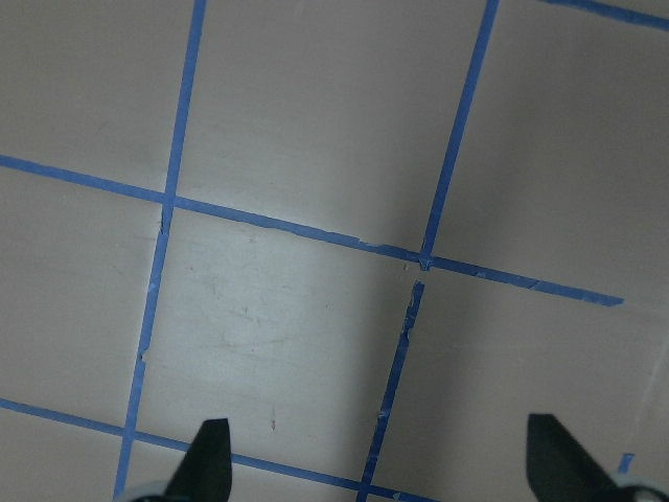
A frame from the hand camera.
From the viewpoint of this photo, the spot at 253,191 is 44 centimeters away.
The spot at 190,25 is at a depth of 41 centimeters.
The spot at 335,55 lies at roughly 41 centimeters from the camera.
From the lens, the spot at 199,384 is about 47 centimeters away.
The spot at 598,98 lies at roughly 41 centimeters from the camera.
The estimated depth of the spot at 283,191 from the camera is 44 centimeters.
